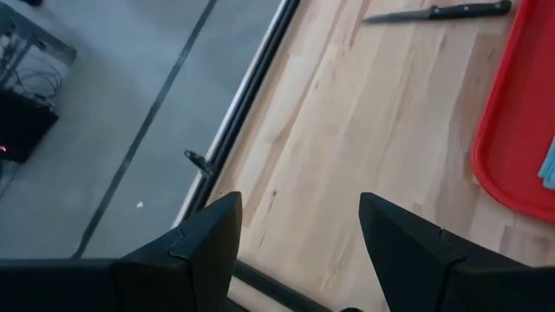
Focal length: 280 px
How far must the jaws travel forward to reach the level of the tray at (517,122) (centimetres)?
25.5

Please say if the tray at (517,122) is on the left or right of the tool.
right

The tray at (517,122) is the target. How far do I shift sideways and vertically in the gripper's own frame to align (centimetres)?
right by 29.4; down by 2.3

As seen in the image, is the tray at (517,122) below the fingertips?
no

